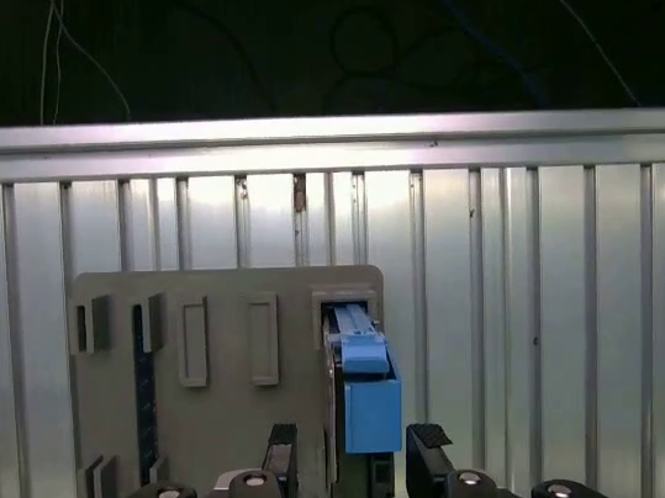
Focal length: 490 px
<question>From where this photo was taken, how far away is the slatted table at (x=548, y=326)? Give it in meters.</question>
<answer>0.340 meters or so.</answer>
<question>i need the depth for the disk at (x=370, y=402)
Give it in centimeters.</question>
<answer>It's about 17.5 centimeters away.</answer>
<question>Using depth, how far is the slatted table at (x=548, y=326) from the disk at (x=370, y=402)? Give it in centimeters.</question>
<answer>About 21.3 centimeters, straight-line.</answer>
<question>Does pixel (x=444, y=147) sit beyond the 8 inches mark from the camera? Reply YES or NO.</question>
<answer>YES</answer>
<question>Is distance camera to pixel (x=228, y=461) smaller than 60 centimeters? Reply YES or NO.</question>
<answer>YES</answer>
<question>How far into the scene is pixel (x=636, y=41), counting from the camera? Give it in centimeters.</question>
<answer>Roughly 116.9 centimeters from the viewpoint.</answer>
